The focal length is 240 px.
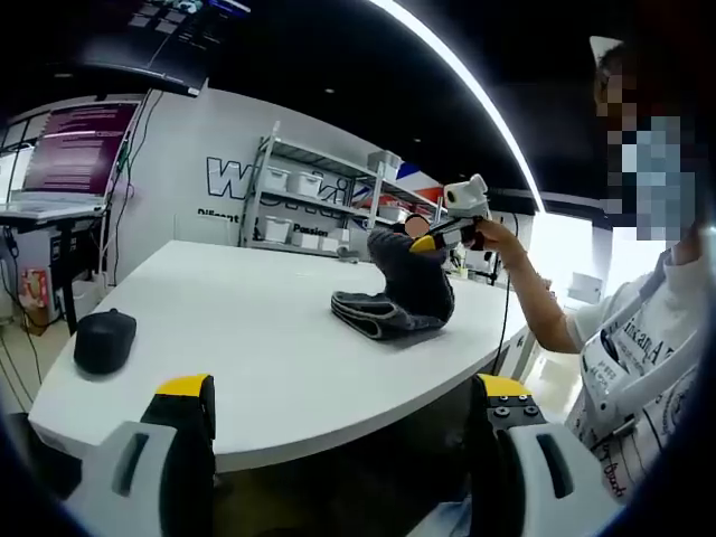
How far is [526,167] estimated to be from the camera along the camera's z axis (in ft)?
8.628

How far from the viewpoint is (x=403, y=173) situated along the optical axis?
4218mm

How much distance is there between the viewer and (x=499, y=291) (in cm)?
131.9

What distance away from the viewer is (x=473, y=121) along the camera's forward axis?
2.507 m

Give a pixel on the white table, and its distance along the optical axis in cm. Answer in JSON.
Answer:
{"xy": [225, 335], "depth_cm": 24.4}

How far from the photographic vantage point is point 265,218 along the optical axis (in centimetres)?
239.7

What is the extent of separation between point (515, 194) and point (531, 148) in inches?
82.46

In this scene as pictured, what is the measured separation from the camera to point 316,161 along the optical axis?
277.4 cm

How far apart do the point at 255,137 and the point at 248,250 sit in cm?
213.6

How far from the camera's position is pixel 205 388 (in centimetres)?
8.5

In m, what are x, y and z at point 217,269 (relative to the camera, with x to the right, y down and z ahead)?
(-0.351, -0.002, 0.558)

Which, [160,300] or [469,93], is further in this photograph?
[469,93]

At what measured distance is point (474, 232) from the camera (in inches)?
15.09

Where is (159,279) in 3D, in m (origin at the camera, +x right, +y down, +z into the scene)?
(-0.379, 0.018, 0.357)

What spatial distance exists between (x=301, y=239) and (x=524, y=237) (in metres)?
5.402

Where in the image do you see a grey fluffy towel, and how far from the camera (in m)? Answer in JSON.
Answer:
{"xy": [387, 304], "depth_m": 0.321}

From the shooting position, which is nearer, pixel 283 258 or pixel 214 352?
pixel 214 352

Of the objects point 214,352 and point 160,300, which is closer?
point 214,352

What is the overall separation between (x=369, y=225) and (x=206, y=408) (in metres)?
3.056

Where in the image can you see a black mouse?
(104, 339)
